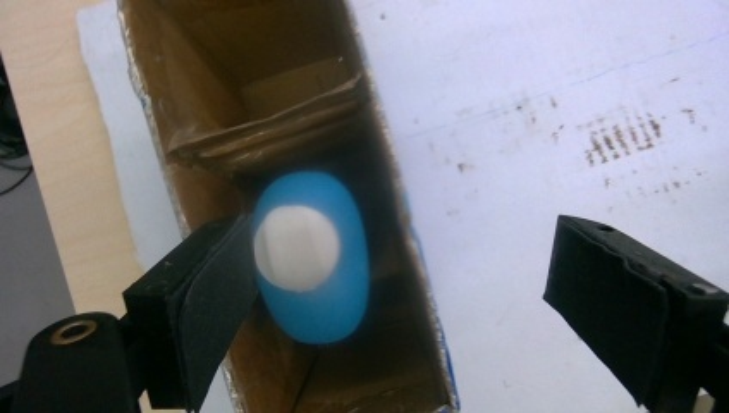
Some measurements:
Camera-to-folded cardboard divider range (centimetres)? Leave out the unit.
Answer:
21.3
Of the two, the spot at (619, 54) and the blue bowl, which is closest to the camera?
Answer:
not in view
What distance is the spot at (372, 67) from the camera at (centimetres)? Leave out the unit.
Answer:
34.0
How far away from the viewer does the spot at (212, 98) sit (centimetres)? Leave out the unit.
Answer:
25.0
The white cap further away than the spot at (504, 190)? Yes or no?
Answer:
no
